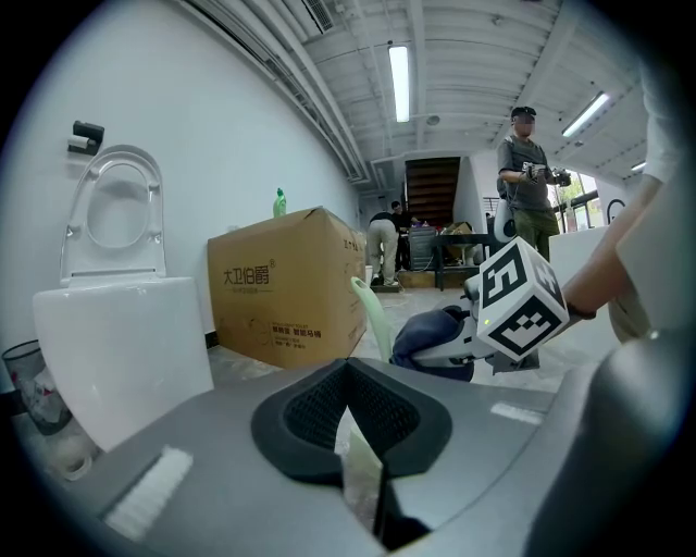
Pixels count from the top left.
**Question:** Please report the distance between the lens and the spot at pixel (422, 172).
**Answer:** The camera sees the spot at pixel (422, 172) at a depth of 3.142 m.

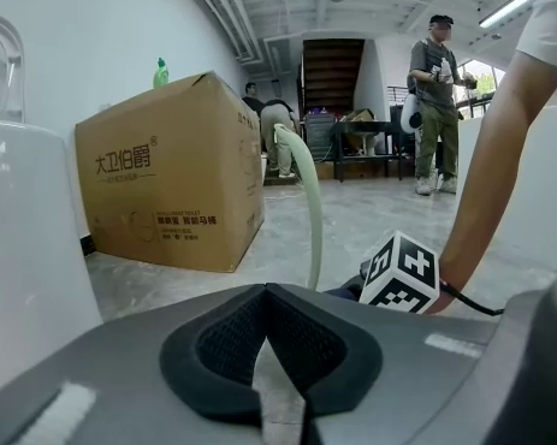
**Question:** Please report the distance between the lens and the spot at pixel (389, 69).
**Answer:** The camera sees the spot at pixel (389, 69) at a depth of 2.470 m.

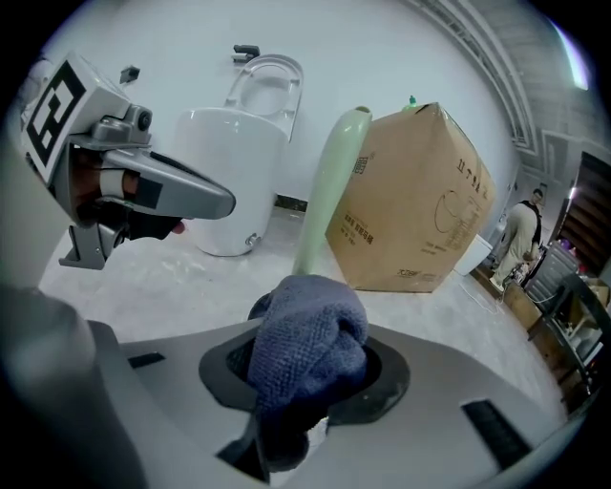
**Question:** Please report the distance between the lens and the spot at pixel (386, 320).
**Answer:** The camera sees the spot at pixel (386, 320) at a depth of 0.407 m.

